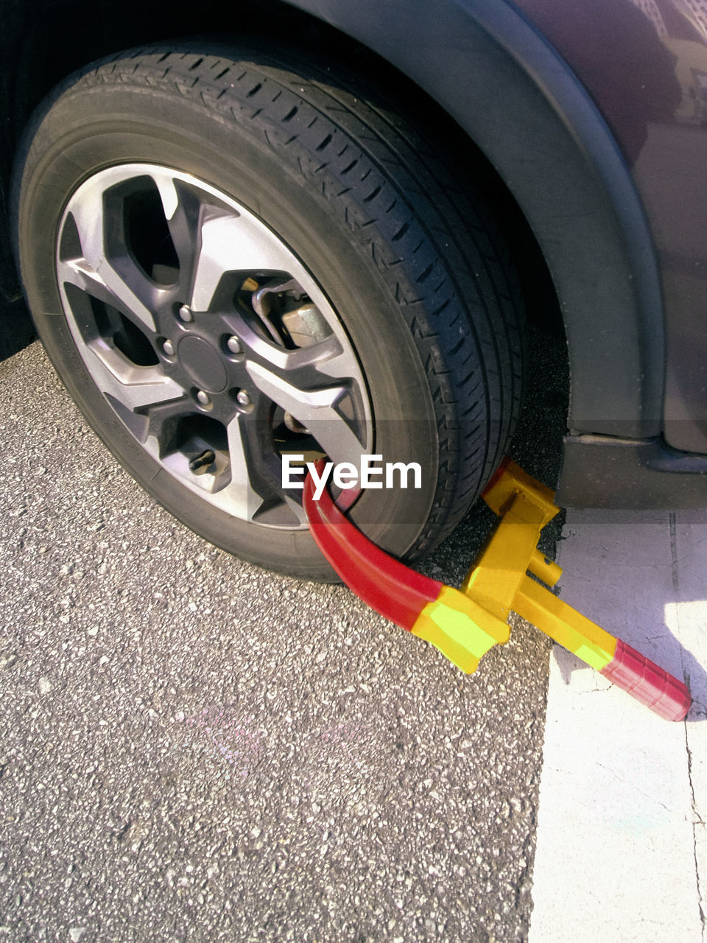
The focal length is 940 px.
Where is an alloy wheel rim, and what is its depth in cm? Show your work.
Pixel: (208, 339)
Opposite edges: (90, 177), (305, 525)
Size in the image = √((305 − 90)² + (525 − 177)²) = 409 px
Actual size ≈ 44.8 cm
Depth = focal length × actual size / size in the image = 940 × 44.8 / 409 = 103.0 cm
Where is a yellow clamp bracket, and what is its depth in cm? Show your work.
Pixel: (510, 586)
Opposite edges: (472, 670), (527, 474)
Size in the image = √((527 − 472)² + (670 − 474)²) = 204 px
Actual size ≈ 22.3 cm
Depth = focal length × actual size / size in the image = 940 × 22.3 / 204 = 102.8 cm
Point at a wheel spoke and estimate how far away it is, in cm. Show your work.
Pixel: (103, 271)
Opposite edges: (73, 202), (152, 331)
Size in the image = √((152 − 73)² + (331 − 202)²) = 151 px
Actual size ≈ 16.6 cm
Depth = focal length × actual size / size in the image = 940 × 16.6 / 151 = 103.3 cm
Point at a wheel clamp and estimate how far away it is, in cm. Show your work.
Pixel: (490, 592)
Opposite edges: (306, 513), (688, 694)
Size in the image = √((688 − 306)² + (694 − 513)²) = 423 px
Actual size ≈ 45.9 cm
Depth = focal length × actual size / size in the image = 940 × 45.9 / 423 = 102.0 cm
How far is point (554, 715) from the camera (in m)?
1.026
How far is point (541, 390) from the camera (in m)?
1.381
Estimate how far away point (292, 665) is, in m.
1.091
